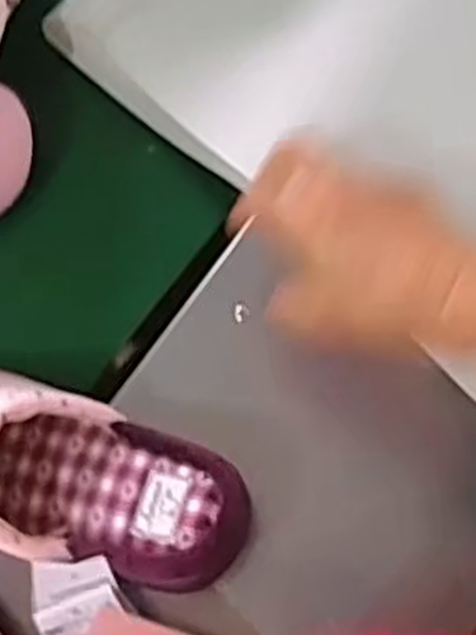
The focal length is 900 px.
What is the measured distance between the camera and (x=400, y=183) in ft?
1.395

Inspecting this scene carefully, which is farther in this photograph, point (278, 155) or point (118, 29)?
point (118, 29)

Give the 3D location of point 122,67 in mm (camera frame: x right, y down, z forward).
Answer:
(-77, -167, 589)

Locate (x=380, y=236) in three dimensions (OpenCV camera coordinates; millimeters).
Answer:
(62, -36, 393)

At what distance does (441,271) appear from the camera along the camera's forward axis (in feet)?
1.242

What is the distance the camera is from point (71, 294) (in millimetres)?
595

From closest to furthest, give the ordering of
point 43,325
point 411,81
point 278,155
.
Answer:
point 278,155, point 411,81, point 43,325

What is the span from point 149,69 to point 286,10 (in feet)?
0.322

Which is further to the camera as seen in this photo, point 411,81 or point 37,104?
point 37,104

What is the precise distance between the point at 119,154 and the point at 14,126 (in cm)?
7.6

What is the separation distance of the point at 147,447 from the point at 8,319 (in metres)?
0.152

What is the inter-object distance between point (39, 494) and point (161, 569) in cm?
8.5

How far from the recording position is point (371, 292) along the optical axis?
38.5 centimetres

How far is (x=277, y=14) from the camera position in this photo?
0.570 metres

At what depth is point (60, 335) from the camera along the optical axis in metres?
0.589

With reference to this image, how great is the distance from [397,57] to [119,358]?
0.841ft

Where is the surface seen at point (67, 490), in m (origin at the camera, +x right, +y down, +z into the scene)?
(-0.092, 0.093, 0.507)

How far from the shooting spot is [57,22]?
1.951ft

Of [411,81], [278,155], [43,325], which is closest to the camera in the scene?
[278,155]

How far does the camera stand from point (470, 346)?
14.39 inches

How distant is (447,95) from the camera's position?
1.708ft

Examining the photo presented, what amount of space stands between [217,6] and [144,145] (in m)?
0.106

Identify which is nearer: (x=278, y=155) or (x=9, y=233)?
(x=278, y=155)
